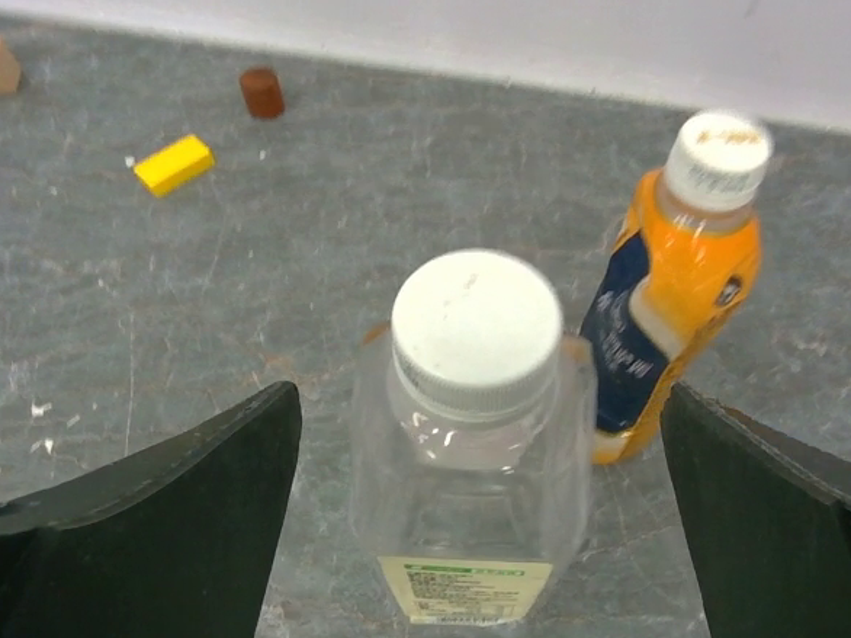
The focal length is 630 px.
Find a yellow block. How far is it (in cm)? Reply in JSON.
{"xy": [180, 160], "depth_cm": 45.5}
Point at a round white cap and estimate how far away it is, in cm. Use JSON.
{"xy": [723, 144], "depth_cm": 19.8}
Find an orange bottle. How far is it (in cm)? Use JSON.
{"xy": [684, 255], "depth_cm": 21.7}
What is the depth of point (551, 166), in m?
0.491
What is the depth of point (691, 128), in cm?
20.2
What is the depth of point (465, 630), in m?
0.314
